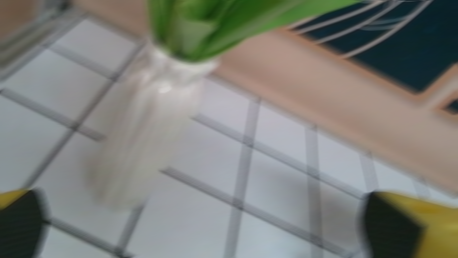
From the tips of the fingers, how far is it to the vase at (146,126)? 14.2 cm.
